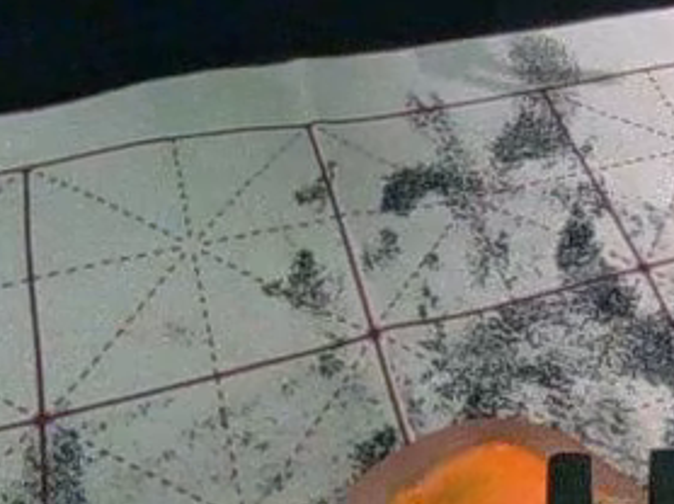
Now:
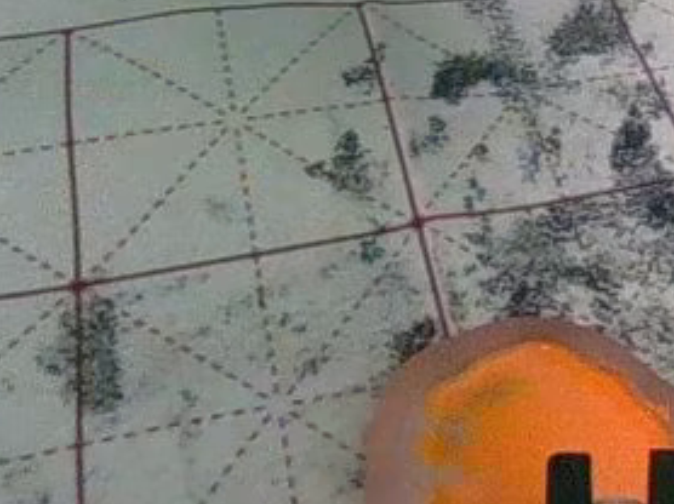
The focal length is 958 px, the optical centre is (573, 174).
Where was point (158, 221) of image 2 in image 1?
[120, 349]
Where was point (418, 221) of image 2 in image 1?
[374, 332]
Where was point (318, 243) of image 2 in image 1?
[278, 360]
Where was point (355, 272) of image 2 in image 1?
[315, 386]
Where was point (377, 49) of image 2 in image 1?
[327, 168]
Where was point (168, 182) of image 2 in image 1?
[128, 311]
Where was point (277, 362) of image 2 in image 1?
[241, 481]
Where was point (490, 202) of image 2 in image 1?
[443, 308]
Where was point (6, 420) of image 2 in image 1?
out of view
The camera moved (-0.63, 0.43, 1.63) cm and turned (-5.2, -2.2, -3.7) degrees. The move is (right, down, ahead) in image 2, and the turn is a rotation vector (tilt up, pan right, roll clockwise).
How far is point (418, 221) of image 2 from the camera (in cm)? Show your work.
Match in image 1: (374, 332)
Lens distortion: small
With the camera's turn undone = (374, 332) rotated by (5.2, 2.2, 3.7) degrees = (407, 231)
Shift in x = 407 - 418 = -11 px
Pixels from centre = 407 - 573 = -166 px
Depth = (focal length * move right - pixels from centre * move ahead) / shift = (958 * (-0.63) - (-166) * 1.63) / (-11) = (-603.54 - (-270.58)) / (-11) = -332.96 / (-11) = 30.3 cm
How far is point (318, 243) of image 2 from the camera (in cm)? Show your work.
Match in image 1: (278, 360)
Lens distortion: small
With the camera's turn undone = (278, 360) rotated by (5.2, 2.2, 3.7) degrees = (313, 252)
Shift in y = 252 - 243 = 9 px, too small to triangulate
Depth: about 28.9 cm
